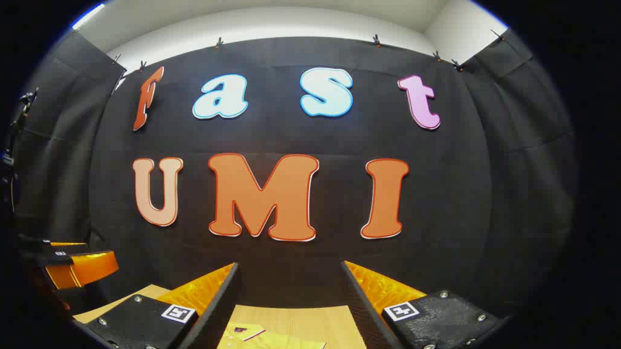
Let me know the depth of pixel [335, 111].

63.6 centimeters

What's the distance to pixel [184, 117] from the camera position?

58.3 centimeters

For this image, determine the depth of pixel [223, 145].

59.3 centimeters

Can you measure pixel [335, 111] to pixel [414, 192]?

41.3 centimeters

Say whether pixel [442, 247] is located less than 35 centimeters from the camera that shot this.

nope

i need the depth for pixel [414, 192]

61.2 centimeters

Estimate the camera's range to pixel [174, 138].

56.7 centimeters

